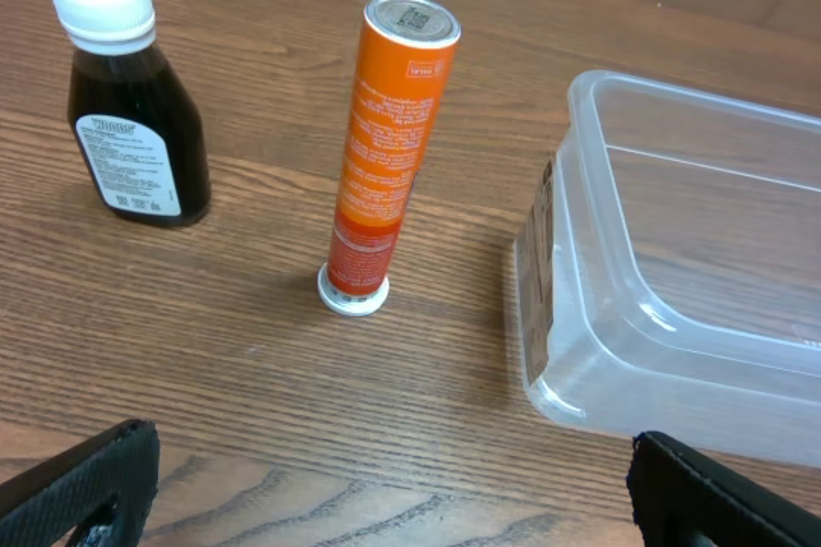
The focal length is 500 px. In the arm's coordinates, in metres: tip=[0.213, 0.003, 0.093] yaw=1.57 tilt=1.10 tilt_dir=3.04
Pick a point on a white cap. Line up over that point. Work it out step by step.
White cap: at (108, 25)
Going straight down, the gripper lands at: (333, 536)
Error right in the picture ≈ -0.097 m
Error up in the picture ≈ 0.134 m
Picture right, in the arm's axes = (cos(yaw), sin(yaw)) = (cos(1.57), sin(1.57)) = (0.001, 1.000)
Picture up, in the arm's axes = (-sin(yaw), cos(yaw)) = (-1.000, 0.001)
Move = error right × picture right + error up × picture up = -0.097 × (0.001, 1.000) + 0.134 × (-1.000, 0.001) = (-0.134, -0.097) m
New position = tip + move = (0.213, 0.003) + (-0.134, -0.097) = (0.079, -0.094) m
Distance to move = √((-0.134)² + (-0.097)²) = 0.165 m
Lined up to begin with (within 0.02 m)? 0.165 ≥ 0.02, so no
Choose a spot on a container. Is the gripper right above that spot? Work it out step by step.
Container: at (697, 243)
Going straight down, the gripper lands at: (333, 536)
Error right in the picture ≈ 0.216 m
Error up in the picture ≈ 0.173 m
Picture right, in the arm's axes = (cos(yaw), sin(yaw)) = (cos(1.57), sin(1.57)) = (0.001, 1.000)
Picture up, in the arm's axes = (-sin(yaw), cos(yaw)) = (-1.000, 0.001)
Move = error right × picture right + error up × picture up = 0.216 × (0.001, 1.000) + 0.173 × (-1.000, 0.001) = (-0.173, 0.216) m
New position = tip + move = (0.213, 0.003) + (-0.173, 0.216) = (0.040, 0.219) m
Distance to move = √((-0.173)² + 0.216²) = 0.277 m
Lined up (within 0.02 m)? 0.277 ≥ 0.02, so no
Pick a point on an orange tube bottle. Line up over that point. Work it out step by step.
Orange tube bottle: at (412, 31)
Going straight down, the gripper lands at: (333, 536)
Error right in the picture ≈ -0.001 m
Error up in the picture ≈ 0.101 m
Picture right, in the arm's axes = (cos(yaw), sin(yaw)) = (cos(1.57), sin(1.57)) = (0.001, 1.000)
Picture up, in the arm's axes = (-sin(yaw), cos(yaw)) = (-1.000, 0.001)
Move = error right × picture right + error up × picture up = -0.001 × (0.001, 1.000) + 0.101 × (-1.000, 0.001) = (-0.101, -0.001) m
New position = tip + move = (0.213, 0.003) + (-0.101, -0.001) = (0.112, 0.002) m
Distance to move = √((-0.101)² + (-0.001)²) = 0.101 m
Lined up to begin with (within 0.02 m)? 0.101 ≥ 0.02, so no
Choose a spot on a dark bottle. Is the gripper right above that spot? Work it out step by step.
Dark bottle: at (136, 120)
Going straight down, the gripper lands at: (333, 536)
Error right in the picture ≈ -0.094 m
Error up in the picture ≈ 0.131 m
Picture right, in the arm's axes = (cos(yaw), sin(yaw)) = (cos(1.57), sin(1.57)) = (0.001, 1.000)
Picture up, in the arm's axes = (-sin(yaw), cos(yaw)) = (-1.000, 0.001)
Move = error right × picture right + error up × picture up = -0.094 × (0.001, 1.000) + 0.131 × (-1.000, 0.001) = (-0.131, -0.094) m
New position = tip + move = (0.213, 0.003) + (-0.131, -0.094) = (0.082, -0.091) m
Distance to move = √((-0.131)² + (-0.094)²) = 0.161 m
Lined up (within 0.02 m)? 0.161 ≥ 0.02, so no
